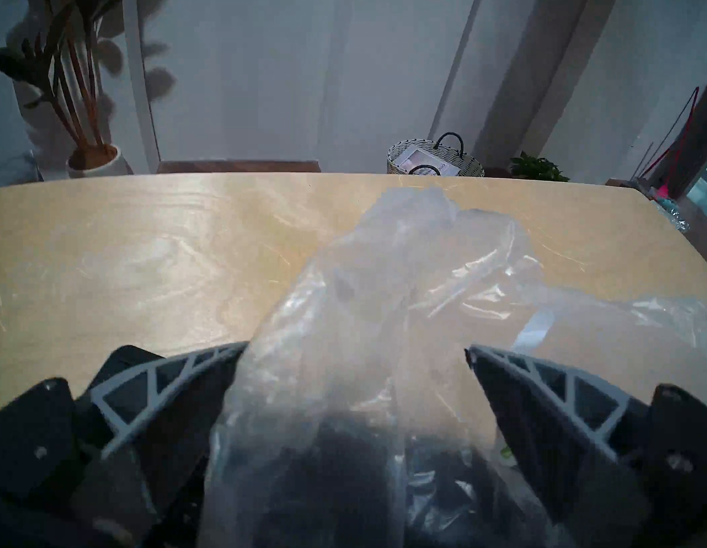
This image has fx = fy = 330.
- If you measured from the camera, would the point at [103, 76] or the point at [539, 179] be closer?
- The point at [103, 76] is the nearer one.
- What distance separates the point at [442, 331] from the point at [419, 224]?
- About 11.0 centimetres.
- Does the point at [432, 57] sit beyond the 70 centimetres mark from the camera? True or false?
- true
- Work out how far the point at [539, 179] is from the point at [432, 57].
- approx 87.9 centimetres
- Check: the point at [47, 371] nearer than 7 centimetres to camera? True or false?
- false
- Tell me how far it is between the point at [47, 371] and the point at [599, 183].
- I'd say 290.5 centimetres.
